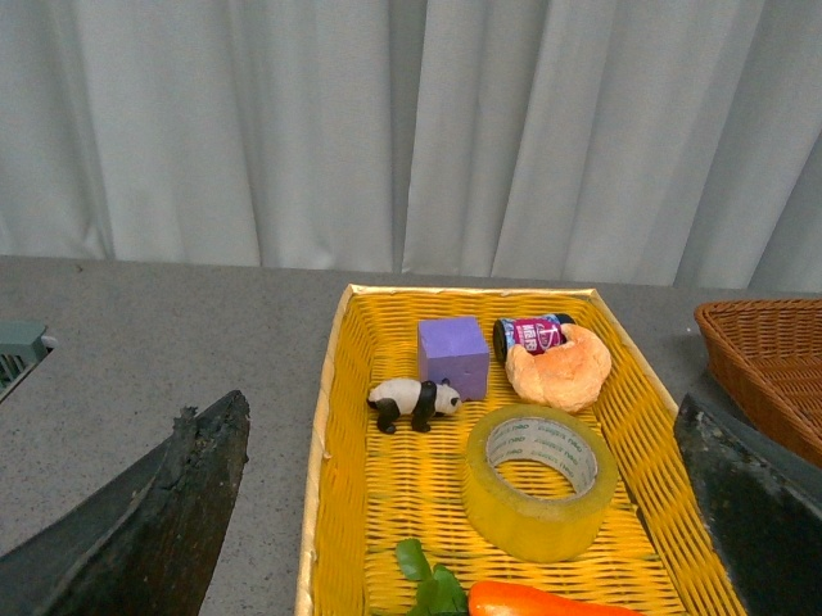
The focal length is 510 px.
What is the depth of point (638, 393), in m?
0.448
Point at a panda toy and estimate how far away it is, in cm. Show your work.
Location: (398, 397)
Opposite edges: (414, 380), (414, 429)
Size in pixels = 429 - 380 = 49 px
Physical size: about 4.4 cm
Distance = focal length * physical size / size in pixels = 510 * 4.4 / 49 = 45.8 cm
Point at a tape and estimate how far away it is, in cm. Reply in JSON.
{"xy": [534, 529], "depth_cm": 34.1}
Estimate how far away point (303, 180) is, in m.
0.658
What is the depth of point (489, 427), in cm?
39.7
